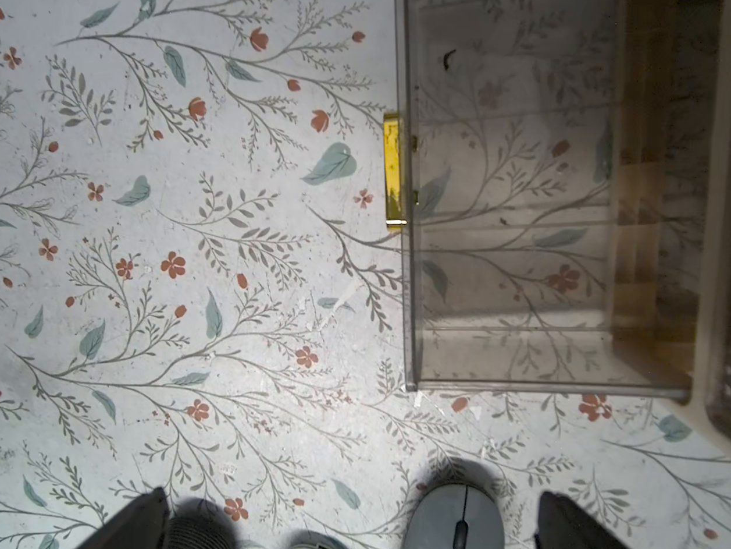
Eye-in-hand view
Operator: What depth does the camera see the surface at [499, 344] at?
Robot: It's roughly 23.9 cm from the lens.
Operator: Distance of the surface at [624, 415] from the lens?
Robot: Close to 23.6 cm.
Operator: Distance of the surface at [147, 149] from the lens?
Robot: Estimated at 24.8 cm.
